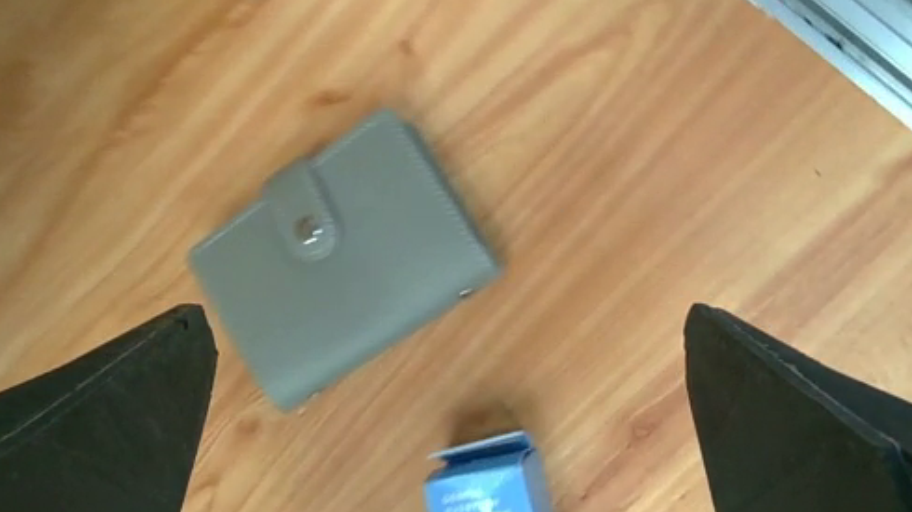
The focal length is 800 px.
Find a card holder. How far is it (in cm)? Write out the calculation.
Pixel: (354, 256)
Endpoints: (225, 328), (449, 187)
Size in pixels = √((449 − 225)² + (328 − 187)²) = 265 px
Real size ≈ 10.5 cm
Depth = focal length × real size ÷ size in pixels = 800 × 10.5 ÷ 265 = 31.7 cm
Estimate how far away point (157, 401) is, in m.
0.122
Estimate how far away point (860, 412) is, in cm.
9.2
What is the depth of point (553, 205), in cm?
31.2
